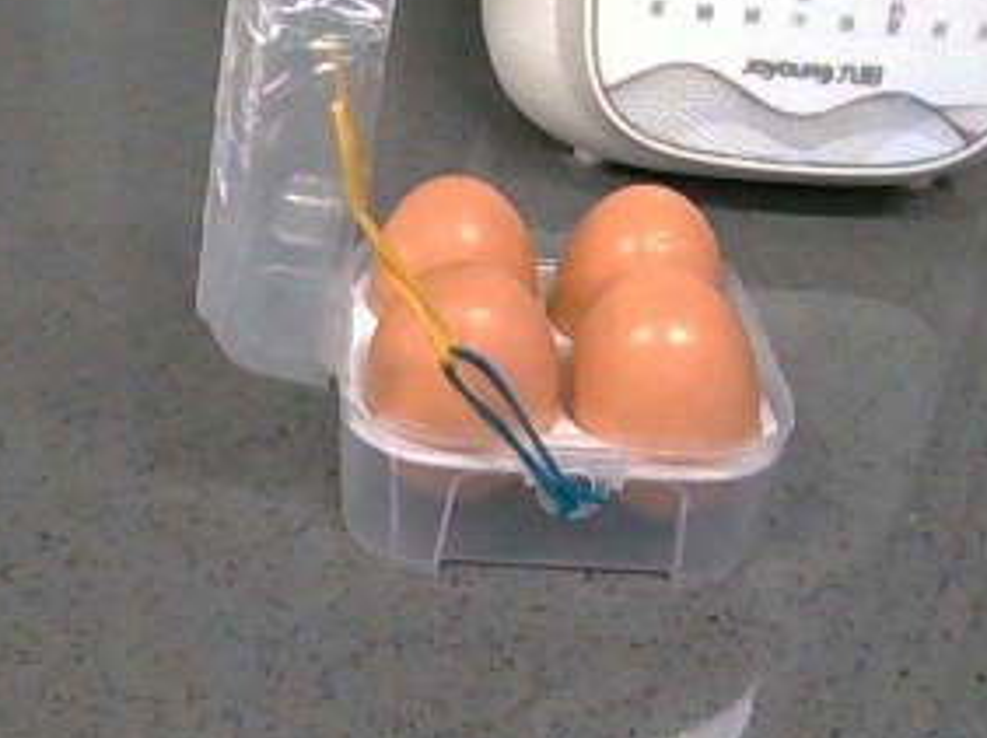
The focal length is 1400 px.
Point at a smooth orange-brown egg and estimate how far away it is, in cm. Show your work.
Pixel: (642, 225)
Edges: (555, 278), (707, 226)
Span in pixels = √((707 - 555)² + (278 - 226)²) = 161 px
True span ≈ 3.8 cm
Distance = focal length × true span / span in pixels = 1400 × 3.8 / 161 = 33.0 cm
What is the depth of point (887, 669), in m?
0.292
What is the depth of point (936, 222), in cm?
49.5
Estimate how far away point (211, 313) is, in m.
0.289
